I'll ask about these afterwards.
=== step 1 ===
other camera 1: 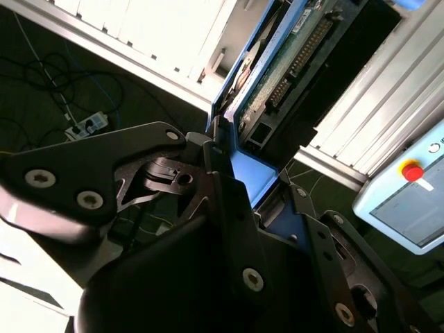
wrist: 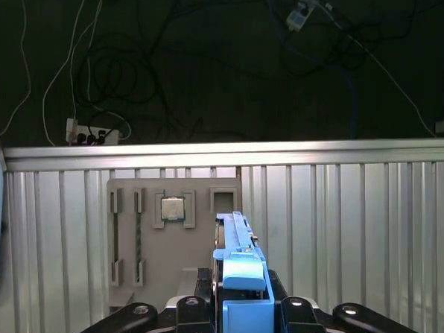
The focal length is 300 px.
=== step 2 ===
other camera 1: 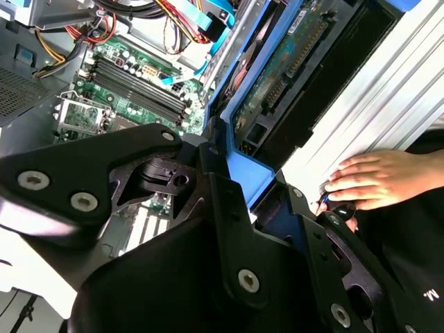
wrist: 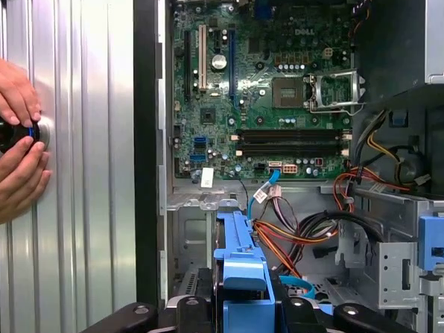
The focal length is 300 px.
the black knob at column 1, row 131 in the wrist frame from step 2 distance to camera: 1.3 feet.
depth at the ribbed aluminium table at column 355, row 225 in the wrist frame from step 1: 1.6 feet.
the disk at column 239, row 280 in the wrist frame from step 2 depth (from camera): 0.4 feet.
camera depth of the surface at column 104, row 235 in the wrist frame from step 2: 1.4 feet.
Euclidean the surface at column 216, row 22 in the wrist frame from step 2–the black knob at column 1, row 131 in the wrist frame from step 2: 1.1 feet.
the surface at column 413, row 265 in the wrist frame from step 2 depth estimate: 0.9 feet.
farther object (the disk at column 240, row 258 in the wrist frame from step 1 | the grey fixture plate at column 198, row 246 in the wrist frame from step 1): The grey fixture plate.
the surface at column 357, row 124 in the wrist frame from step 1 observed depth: 4.3 feet.
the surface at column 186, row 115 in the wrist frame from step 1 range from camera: 4.2 feet.
